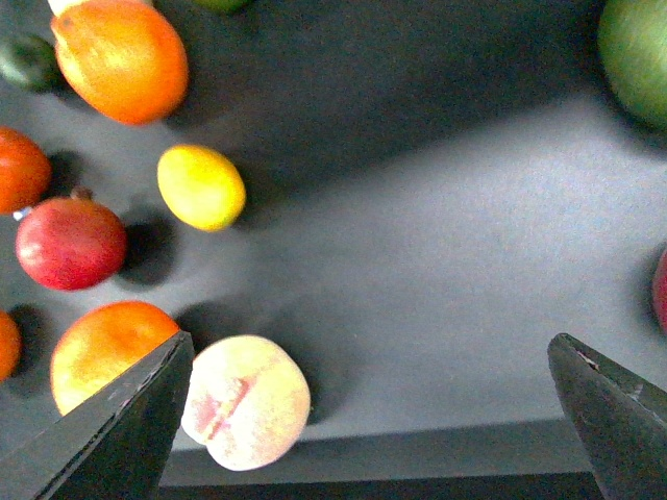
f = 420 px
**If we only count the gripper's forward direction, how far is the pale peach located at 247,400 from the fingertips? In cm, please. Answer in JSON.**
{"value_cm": 9.2}

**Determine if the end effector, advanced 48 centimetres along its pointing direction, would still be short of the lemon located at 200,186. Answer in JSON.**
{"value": false}

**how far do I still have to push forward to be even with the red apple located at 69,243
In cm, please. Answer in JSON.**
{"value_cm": 21.1}

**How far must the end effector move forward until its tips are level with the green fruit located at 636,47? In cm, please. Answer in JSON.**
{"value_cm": 14.1}

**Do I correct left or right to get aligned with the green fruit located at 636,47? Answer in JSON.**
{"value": "right"}

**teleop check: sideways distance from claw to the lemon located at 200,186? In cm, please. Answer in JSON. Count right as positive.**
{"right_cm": -10.4}

